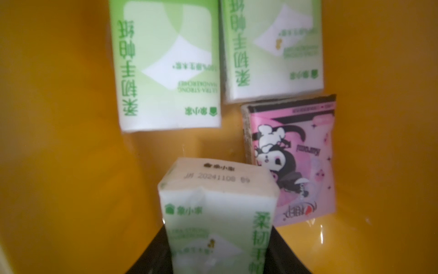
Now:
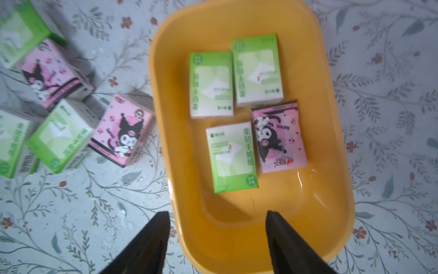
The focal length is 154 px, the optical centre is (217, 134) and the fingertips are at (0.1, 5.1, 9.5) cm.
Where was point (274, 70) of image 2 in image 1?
[311, 26]
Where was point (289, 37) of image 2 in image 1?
out of view
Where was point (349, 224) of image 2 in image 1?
out of view
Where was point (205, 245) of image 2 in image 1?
out of view
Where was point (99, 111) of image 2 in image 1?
out of view
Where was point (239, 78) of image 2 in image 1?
[237, 39]
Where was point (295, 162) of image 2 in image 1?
[318, 210]
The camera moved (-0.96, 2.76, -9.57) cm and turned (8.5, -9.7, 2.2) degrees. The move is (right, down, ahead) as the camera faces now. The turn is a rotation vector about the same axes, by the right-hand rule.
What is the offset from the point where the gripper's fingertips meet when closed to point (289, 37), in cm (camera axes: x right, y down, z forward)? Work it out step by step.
Same point in image 1: out of view, so can't triangulate
Estimated depth ≈ 17.6 cm
Right of the camera ≈ 8.4 cm
Down from the camera ≈ -10.4 cm
From the fingertips = (right, down, depth) - fingertips = (8.4, -10.4, 17.6) - (0.1, 5.1, 9.5) = (8.3, -15.5, 8.1) cm
Between the fingers? no
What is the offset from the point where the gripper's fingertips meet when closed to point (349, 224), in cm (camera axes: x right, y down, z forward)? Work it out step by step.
Same point in image 1: out of view, so can't triangulate
Estimated depth ≈ 14.1 cm
Right of the camera ≈ 12.2 cm
Down from the camera ≈ 7.7 cm
From the fingertips = (right, down, depth) - fingertips = (12.2, 7.7, 14.1) - (0.1, 5.1, 9.5) = (12.1, 2.6, 4.6) cm
Between the fingers? no
